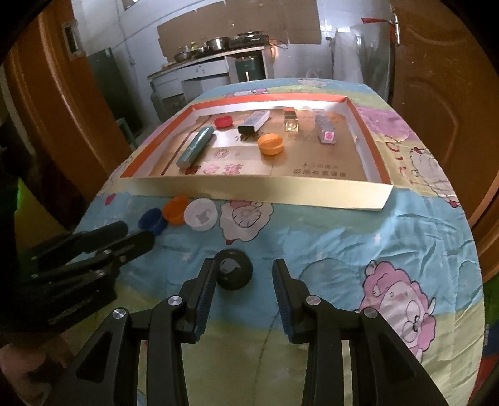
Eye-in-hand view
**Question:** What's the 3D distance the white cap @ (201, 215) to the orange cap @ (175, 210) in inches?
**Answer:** 1.2

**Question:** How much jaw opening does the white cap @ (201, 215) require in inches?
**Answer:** 1.3

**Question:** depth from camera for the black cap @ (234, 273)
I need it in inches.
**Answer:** 5.0

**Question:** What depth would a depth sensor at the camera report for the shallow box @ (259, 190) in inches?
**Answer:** 6.5

